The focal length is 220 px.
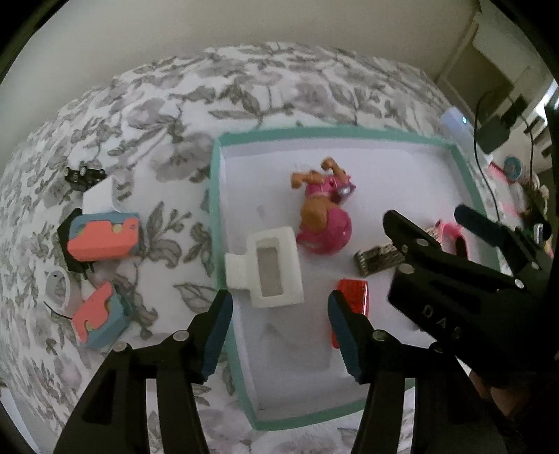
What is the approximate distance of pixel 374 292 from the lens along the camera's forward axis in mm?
162

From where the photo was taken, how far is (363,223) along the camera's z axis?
6.99 inches

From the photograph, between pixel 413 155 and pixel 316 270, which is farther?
pixel 413 155

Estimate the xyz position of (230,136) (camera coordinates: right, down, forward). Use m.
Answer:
(-0.040, -0.087, 0.163)

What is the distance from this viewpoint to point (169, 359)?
63mm

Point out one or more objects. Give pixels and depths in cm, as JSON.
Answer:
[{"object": "teal-rimmed box", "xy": [314, 134], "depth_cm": 17.8}]

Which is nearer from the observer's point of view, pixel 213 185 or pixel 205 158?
pixel 213 185

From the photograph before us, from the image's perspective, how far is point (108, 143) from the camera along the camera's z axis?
0.193 m

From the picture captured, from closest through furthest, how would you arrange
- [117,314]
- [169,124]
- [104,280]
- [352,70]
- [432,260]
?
[432,260], [117,314], [104,280], [169,124], [352,70]

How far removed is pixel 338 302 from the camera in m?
0.102

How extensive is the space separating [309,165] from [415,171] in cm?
12.9

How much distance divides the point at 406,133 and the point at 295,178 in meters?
0.148

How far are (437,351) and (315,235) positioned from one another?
0.099 meters

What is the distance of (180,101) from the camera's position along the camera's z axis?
0.212 metres

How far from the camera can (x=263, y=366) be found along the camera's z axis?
14.3 centimetres

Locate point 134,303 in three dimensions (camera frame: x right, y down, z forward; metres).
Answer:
(-0.124, 0.055, 0.150)

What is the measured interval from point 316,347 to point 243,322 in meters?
0.059

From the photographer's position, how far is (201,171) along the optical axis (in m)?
0.186
